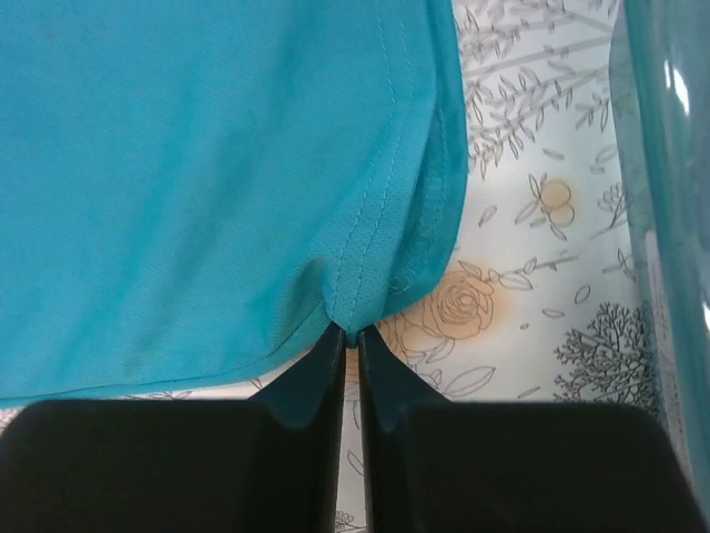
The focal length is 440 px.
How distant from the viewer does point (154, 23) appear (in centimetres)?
16.2

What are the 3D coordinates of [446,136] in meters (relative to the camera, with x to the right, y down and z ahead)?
(0.032, -0.048, 0.155)

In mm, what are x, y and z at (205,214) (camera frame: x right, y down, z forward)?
(-58, -22, 167)

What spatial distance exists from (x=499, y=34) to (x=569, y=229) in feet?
0.235

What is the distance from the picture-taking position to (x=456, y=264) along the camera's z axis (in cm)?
16.2

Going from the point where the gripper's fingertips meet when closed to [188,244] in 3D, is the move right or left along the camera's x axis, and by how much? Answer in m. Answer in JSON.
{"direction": "left", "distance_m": 0.064}

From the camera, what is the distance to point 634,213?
150 millimetres

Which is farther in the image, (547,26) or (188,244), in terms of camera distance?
(188,244)

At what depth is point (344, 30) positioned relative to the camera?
6.06 inches

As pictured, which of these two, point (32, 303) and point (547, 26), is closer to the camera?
point (547, 26)

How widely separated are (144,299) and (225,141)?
70 millimetres

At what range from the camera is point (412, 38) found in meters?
0.151

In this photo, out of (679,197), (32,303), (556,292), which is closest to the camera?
(679,197)

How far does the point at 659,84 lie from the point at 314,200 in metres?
0.121

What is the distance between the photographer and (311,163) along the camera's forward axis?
163mm

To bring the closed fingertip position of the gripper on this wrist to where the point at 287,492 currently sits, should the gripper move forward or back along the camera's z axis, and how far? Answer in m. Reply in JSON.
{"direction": "back", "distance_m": 0.095}

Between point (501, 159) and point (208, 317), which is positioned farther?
point (208, 317)

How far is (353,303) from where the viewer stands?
154mm

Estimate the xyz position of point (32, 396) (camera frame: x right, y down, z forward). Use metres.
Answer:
(-0.138, 0.054, 0.185)

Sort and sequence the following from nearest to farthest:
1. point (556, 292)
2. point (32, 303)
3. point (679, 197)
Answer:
point (679, 197) → point (556, 292) → point (32, 303)

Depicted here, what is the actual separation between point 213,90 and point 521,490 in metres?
0.167

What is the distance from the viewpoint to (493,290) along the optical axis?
0.161 meters

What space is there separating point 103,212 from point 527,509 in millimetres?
188

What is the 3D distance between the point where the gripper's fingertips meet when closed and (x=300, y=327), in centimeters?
3.0

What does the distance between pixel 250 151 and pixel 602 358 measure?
15.2 cm

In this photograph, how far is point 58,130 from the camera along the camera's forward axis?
0.172m

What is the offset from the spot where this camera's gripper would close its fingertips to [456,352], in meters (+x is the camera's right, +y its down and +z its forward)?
(0.040, 0.012, 0.017)
